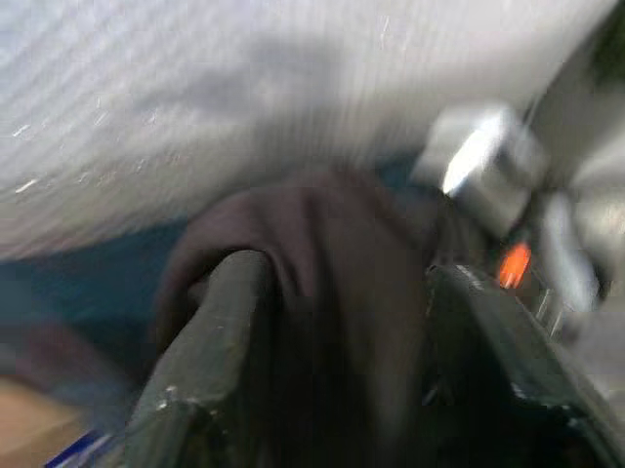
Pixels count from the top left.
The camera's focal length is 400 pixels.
1. what depth is the surface at x=45, y=177 at
17.0 cm
2. What's the depth of the surface at x=21, y=81 in this frame?
13.8 cm
3. the camera and the surface at x=71, y=151 less than 37 cm apart? (Y/N)
Y
